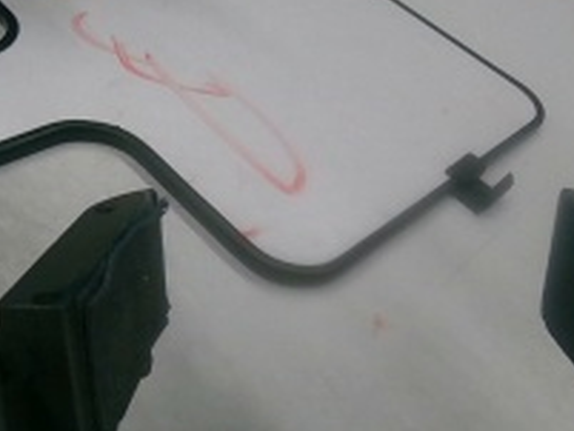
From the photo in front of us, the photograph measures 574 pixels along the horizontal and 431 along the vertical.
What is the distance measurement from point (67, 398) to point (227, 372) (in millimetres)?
78

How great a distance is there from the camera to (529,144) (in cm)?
23.8

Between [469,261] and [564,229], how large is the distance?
0.10 metres

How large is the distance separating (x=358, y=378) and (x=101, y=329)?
0.09 meters

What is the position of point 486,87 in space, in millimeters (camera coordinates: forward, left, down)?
(252, -82, -53)

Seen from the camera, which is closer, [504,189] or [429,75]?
[504,189]

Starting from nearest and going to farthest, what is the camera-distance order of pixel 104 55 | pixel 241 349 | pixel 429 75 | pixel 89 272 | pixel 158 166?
pixel 89 272 < pixel 241 349 < pixel 158 166 < pixel 104 55 < pixel 429 75

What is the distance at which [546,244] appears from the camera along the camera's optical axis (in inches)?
7.92

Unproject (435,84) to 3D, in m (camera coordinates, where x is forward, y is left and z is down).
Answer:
(0.243, -0.059, -0.052)

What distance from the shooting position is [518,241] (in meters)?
0.20

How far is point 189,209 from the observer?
0.564 ft

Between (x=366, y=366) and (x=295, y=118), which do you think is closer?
(x=366, y=366)

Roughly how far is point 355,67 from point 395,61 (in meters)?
0.02

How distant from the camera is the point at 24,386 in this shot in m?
0.07

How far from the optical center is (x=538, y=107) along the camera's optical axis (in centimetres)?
25.0

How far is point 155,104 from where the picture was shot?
19.4cm

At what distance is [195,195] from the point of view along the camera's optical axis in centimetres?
17.3

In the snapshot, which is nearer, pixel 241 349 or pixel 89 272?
pixel 89 272

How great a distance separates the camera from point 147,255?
3.52 inches

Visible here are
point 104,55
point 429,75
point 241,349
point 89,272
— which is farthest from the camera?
point 429,75

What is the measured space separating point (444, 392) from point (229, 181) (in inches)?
3.21

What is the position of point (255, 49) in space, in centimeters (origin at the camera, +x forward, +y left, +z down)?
(22.9, 1.1, -6.1)

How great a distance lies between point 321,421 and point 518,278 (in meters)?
0.08
